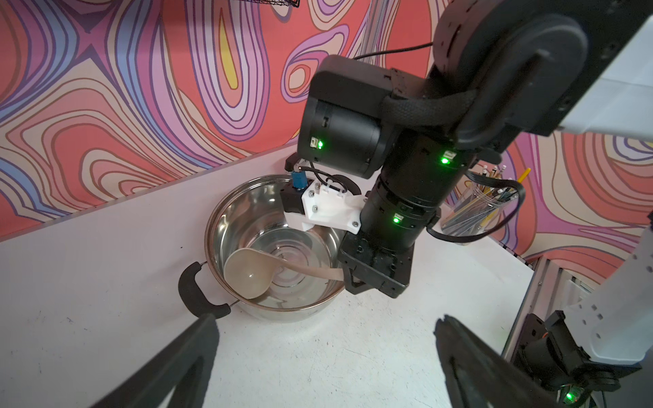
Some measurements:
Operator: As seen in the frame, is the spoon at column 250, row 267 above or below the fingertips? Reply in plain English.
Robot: In the frame, the spoon at column 250, row 267 is above the fingertips.
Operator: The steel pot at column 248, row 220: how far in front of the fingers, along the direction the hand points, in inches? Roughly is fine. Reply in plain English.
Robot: For the fingertips to be even with the steel pot at column 248, row 220, the arm must advance 13 in.
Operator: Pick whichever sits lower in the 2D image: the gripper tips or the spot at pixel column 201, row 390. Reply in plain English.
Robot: The spot at pixel column 201, row 390 is lower in the 2D image.
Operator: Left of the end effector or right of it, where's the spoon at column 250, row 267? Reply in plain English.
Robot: Measured against the claw, the spoon at column 250, row 267 lies left.
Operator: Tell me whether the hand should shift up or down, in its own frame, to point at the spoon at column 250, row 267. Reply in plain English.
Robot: In the tool frame, the vertical direction toward the spoon at column 250, row 267 is down.
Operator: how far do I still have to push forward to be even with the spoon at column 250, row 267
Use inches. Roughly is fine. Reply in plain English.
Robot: The gripper's remaining advance to be level with the spoon at column 250, row 267 is 9 in.
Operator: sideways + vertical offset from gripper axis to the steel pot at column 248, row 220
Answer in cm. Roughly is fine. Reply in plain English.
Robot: Aligning the claw with the steel pot at column 248, row 220 in the tool frame takes 16 cm to the left and 15 cm down.
